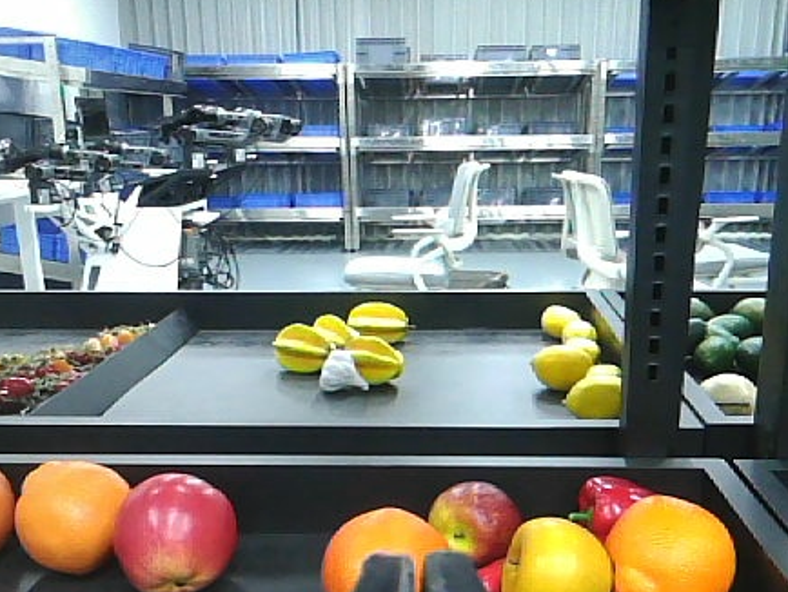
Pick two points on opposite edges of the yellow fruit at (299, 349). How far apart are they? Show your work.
Real size ≈ 7.5 cm
Endpoints: (288, 370), (312, 327)
Apparent size = √((312 − 288)² + (370 − 327)²) = 49 px
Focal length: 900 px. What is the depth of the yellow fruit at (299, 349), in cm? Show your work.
Depth = focal length × real size ÷ apparent size = 900 × 7.5 ÷ 49 = 137.8 cm
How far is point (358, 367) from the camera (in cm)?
127.9
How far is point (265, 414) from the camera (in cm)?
117.7
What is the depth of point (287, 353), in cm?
135.9
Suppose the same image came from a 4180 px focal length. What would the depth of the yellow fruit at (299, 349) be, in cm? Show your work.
Depth = focal length × real size ÷ apparent size = 4180 × 7.5 ÷ 49 = 639.8 cm
